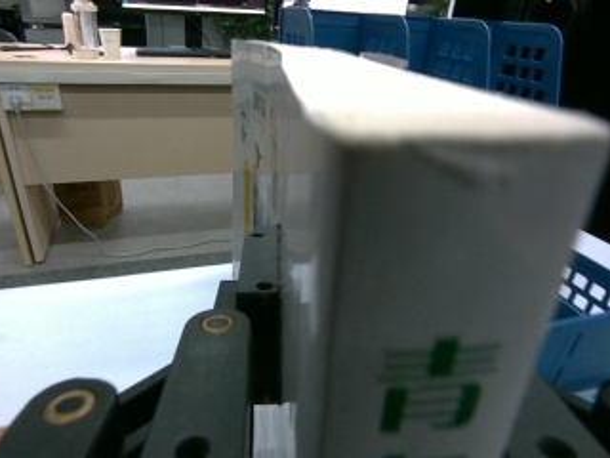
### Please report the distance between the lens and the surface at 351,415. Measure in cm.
I'd say 4.8 centimeters.

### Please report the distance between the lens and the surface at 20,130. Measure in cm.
Looks like 132.7 centimeters.

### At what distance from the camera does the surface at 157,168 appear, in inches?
61.6 inches.

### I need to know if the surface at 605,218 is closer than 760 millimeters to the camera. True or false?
False

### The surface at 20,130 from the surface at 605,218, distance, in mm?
Roughly 1897 millimeters.

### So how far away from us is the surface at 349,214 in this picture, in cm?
Roughly 3.9 centimeters from the viewpoint.

